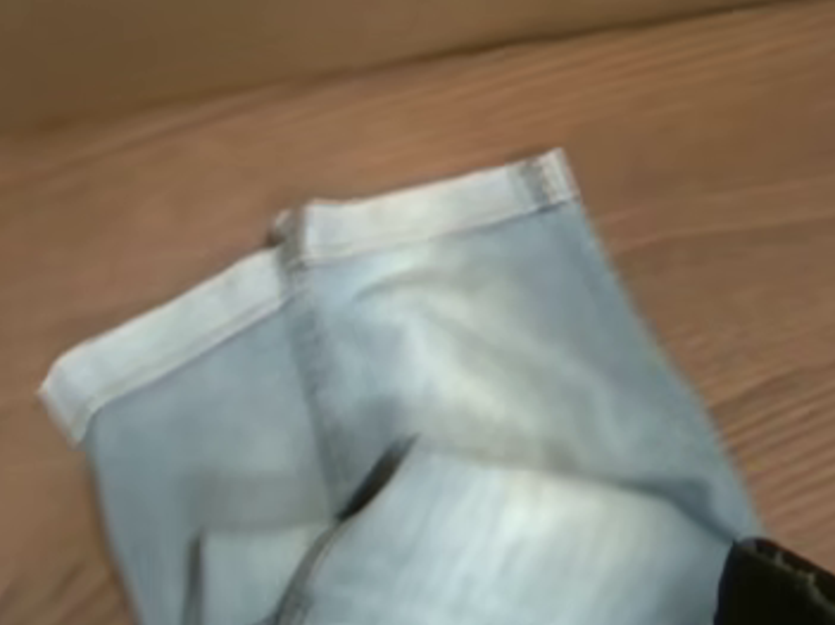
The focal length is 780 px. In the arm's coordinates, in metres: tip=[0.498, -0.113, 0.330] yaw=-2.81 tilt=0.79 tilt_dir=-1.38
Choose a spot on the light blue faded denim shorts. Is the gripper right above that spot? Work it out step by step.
Light blue faded denim shorts: at (429, 333)
Where the gripper would land: (259, 553)
Offset right in the picture ≈ 0.094 m
Offset up in the picture ≈ 0.124 m
Picture right, in the arm's axes = (cos(yaw), sin(yaw)) = (cos(-2.81), sin(-2.81)) = (-0.946, -0.326)
Picture up, in the arm's axes = (-sin(yaw), cos(yaw)) = (0.326, -0.946)
Move = offset right × picture right + offset up × picture up = 0.094 × (-0.946, -0.326) + 0.124 × (0.326, -0.946) = (-0.048, -0.148) m
Goal = tip + move = (0.498, -0.113) + (-0.048, -0.148) = (0.450, -0.261) m
Distance to move = √((-0.048)² + (-0.148)²) = 0.156 m
Lined up (within 0.02 m)? 0.156 ≥ 0.02, so no
